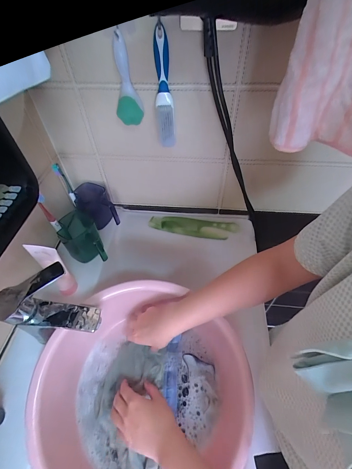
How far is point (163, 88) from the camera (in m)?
0.42
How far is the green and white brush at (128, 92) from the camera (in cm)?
42.1
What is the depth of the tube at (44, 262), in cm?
47.5
